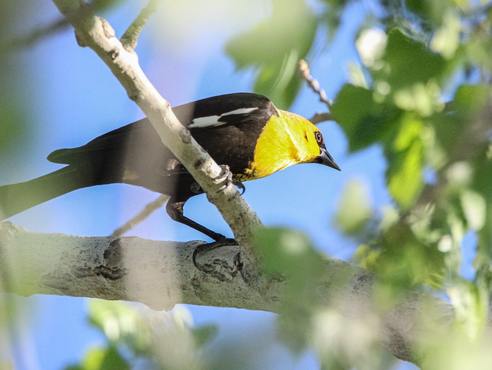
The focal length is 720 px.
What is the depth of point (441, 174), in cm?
39.0
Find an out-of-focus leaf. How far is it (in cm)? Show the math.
Location: (406, 164)
Endpoints: (403, 209), (410, 118)
Span in pixels = √((410 − 403)² + (209 − 118)²) = 91 px
True span ≈ 4.8 cm
Distance = focal length × true span ÷ span in pixels = 720 × 4.8 ÷ 91 = 38.0 cm
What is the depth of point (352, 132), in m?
0.37
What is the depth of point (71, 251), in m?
0.55
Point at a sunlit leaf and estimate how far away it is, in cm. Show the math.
Location: (363, 116)
Endpoints: (337, 95), (388, 137)
Span in pixels = √((388 − 337)² + (137 − 95)²) = 66 px
True span ≈ 3.4 cm
Distance = focal length × true span ÷ span in pixels = 720 × 3.4 ÷ 66 = 37.1 cm
